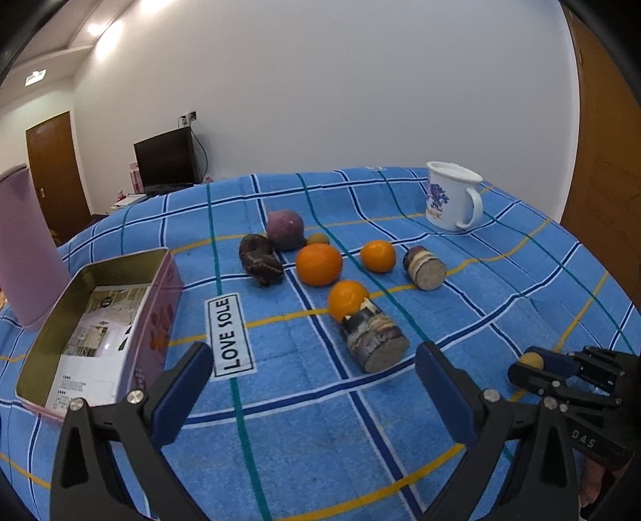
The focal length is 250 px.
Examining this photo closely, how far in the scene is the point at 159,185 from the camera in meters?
1.659

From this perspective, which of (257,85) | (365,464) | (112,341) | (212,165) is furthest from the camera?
(212,165)

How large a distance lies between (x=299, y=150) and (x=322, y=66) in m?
0.533

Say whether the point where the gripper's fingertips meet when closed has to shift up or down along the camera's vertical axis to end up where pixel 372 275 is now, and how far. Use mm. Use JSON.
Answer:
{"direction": "up", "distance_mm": 33}

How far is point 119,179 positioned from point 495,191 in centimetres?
328.2

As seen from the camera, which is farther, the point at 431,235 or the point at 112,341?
the point at 431,235

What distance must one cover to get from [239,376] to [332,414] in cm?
7.3

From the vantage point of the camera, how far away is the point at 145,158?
5.013ft

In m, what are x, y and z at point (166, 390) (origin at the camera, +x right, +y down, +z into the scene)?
(-0.052, 0.041, 0.068)

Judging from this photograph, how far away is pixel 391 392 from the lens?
15.1 centimetres

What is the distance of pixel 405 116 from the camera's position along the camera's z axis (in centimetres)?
99.3

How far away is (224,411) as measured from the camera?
0.140 metres

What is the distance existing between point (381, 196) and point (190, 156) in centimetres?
156.7

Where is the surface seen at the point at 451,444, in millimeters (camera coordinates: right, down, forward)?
(88, 110, 110)

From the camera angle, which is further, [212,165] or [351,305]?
[212,165]

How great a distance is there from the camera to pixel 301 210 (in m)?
0.371

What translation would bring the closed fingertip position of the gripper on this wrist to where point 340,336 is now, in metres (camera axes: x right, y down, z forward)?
(0.021, 0.016, 0.064)

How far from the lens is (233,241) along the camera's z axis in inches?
12.27

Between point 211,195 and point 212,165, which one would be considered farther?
point 212,165

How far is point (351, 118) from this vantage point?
3.595 feet

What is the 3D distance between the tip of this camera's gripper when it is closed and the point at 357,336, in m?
0.044

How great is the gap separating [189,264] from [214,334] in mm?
131

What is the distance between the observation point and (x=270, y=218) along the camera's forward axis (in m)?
0.286

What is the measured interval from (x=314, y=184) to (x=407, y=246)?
0.606 feet

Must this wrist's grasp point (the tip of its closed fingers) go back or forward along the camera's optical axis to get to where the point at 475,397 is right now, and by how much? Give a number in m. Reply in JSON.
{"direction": "back", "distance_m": 0.069}

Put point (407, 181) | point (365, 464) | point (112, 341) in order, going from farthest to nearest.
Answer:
1. point (407, 181)
2. point (112, 341)
3. point (365, 464)

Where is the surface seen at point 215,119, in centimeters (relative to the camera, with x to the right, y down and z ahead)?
(-67.7, -105.7, 133.1)
